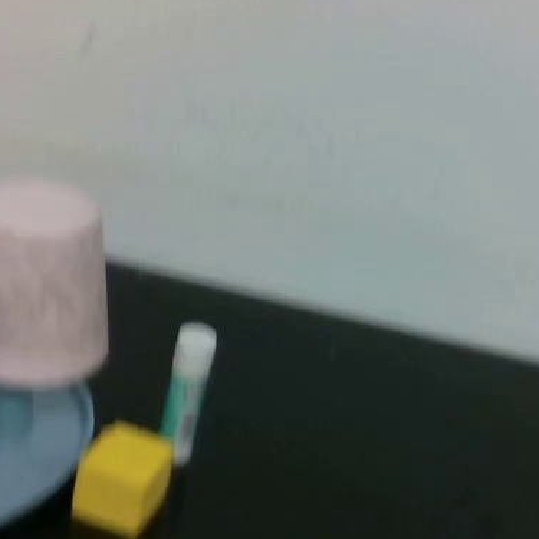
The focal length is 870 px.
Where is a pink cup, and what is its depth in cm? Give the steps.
Location: (29, 280)
Endpoints: (22, 390), (55, 181)
Size in pixels = √((55 − 22)² + (390 − 181)²) = 212 px
Actual size ≈ 9.2 cm
Depth = focal length × actual size / size in pixels = 870 × 9.2 / 212 = 37.8 cm
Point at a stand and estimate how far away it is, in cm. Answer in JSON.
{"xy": [0, 460], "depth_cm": 39.4}
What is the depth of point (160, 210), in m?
0.567
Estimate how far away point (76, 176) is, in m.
0.560
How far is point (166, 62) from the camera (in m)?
0.521
